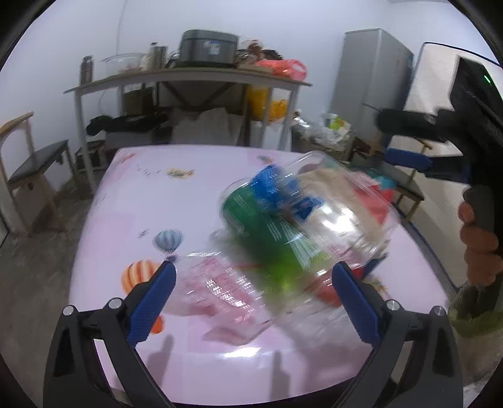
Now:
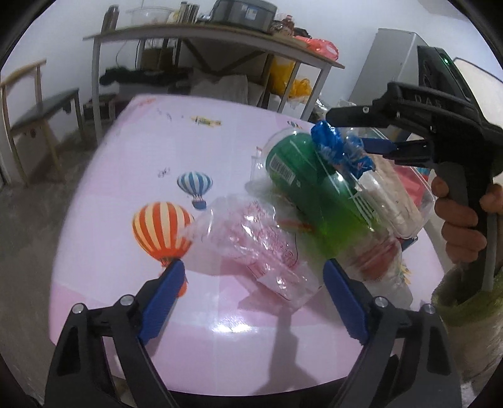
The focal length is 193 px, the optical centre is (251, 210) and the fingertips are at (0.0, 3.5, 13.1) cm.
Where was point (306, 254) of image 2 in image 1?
[257, 292]
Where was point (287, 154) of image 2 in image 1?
[235, 208]
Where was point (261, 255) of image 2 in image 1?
[216, 299]
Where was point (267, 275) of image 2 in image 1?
[221, 314]
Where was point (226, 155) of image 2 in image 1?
[195, 207]
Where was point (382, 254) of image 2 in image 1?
[322, 286]
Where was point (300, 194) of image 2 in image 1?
[249, 242]
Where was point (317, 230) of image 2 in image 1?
[267, 269]
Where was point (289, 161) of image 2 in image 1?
[238, 214]
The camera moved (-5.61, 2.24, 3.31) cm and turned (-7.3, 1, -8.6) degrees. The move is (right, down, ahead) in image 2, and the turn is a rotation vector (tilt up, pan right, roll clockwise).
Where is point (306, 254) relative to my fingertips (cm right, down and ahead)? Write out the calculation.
In image 1: (257, 292)
Lens distortion: small
Without the rotation = (257, 292) rotated by (7.3, -1, 8.6) degrees = (243, 264)
Parallax in x = 243 - 306 = -63 px
Pixels from centre = 243 - 251 = -8 px
Depth = (focal length × move right - pixels from centre × move ahead) / parallax = (193 × (-5.61) - (-8) × 3.31) / (-63) = (-1082.73 - (-26.48)) / (-63) = -1056.25 / (-63) = 16.8 cm
Right of the camera ≈ 5.0 cm
Down from the camera ≈ 4.0 cm
From the fingertips = (right, down, depth) - fingertips = (5.0, 4.0, 16.8) - (0.0, 3.5, 13.1) = (5.0, 0.5, 3.7) cm
Would the fingertips close on that exact spot? no
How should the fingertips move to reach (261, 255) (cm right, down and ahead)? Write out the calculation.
In image 1: (216, 299)
Lens distortion: too large to triangulate
Depth by eye ≈ 14.3 cm
Right of the camera = (x - centre x) × depth / focal length = (261 - 251) × 14.3 / 193 = 0.7 cm
Down from the camera = (y - centre y) × depth / focal length = (255 - 210) × 14.3 / 193 = 3.3 cm
From the fingertips = (right, down, depth) - fingertips = (0.7, 3.3, 14.3) - (0.0, 3.5, 13.1) = (0.7, -0.2, 1.2) cm
Would the fingertips close on that exact spot? maybe
